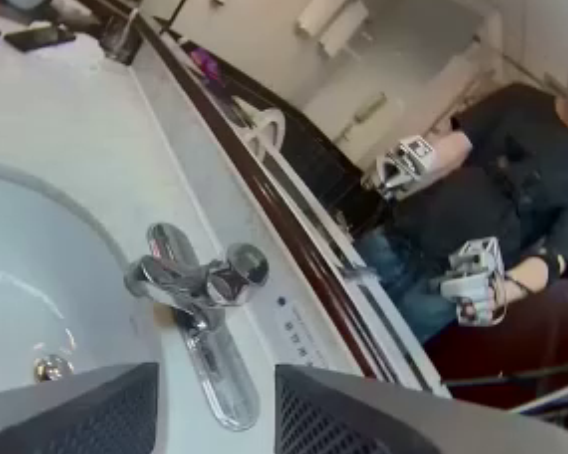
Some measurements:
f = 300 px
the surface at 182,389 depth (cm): 25.5
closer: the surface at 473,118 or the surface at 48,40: surface at 48,40
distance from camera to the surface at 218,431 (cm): 24.9
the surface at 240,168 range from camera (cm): 43.3
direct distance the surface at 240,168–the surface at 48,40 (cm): 52.5
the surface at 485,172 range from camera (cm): 78.7
